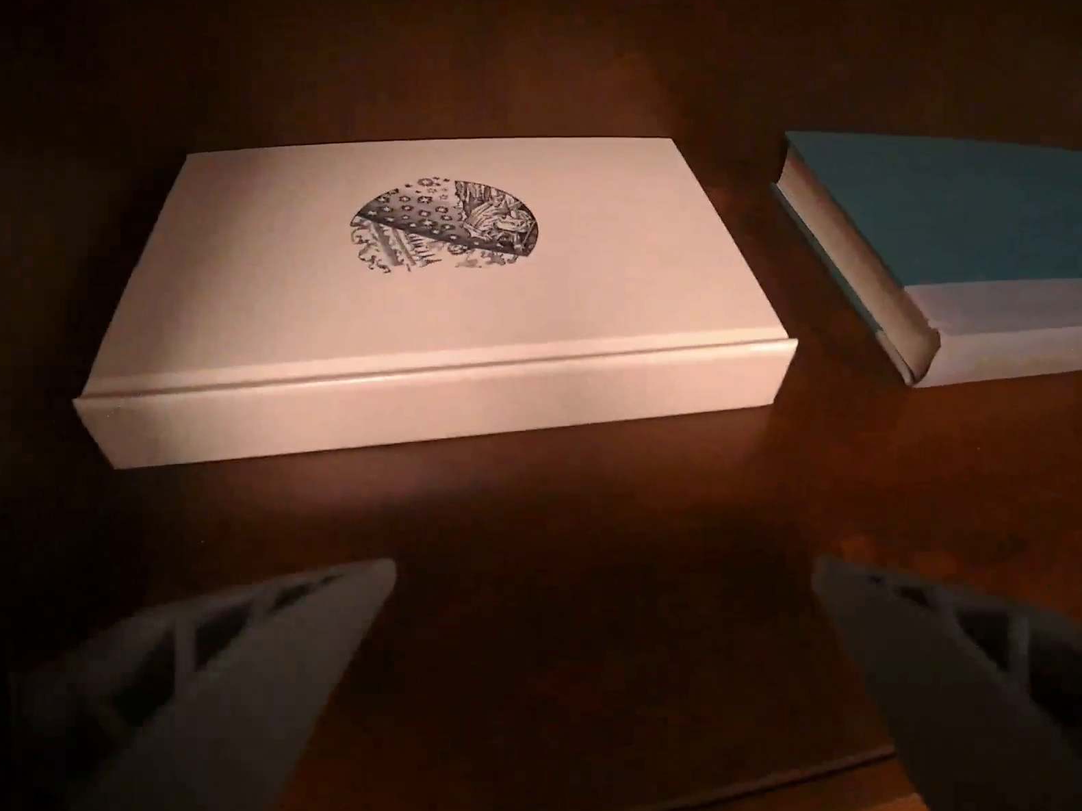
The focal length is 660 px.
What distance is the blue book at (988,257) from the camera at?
around 288 millimetres
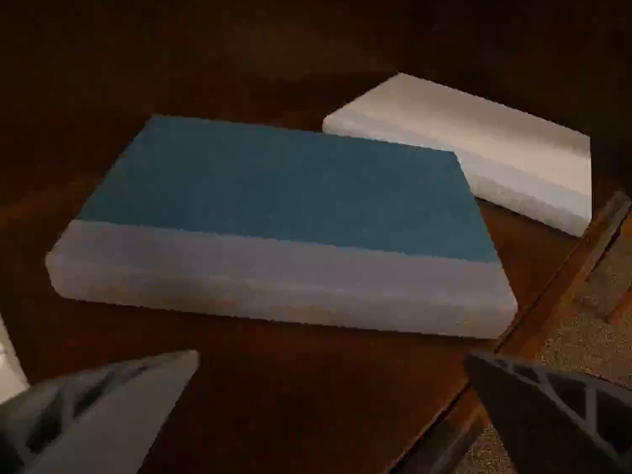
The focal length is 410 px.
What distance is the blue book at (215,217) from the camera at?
around 228 millimetres
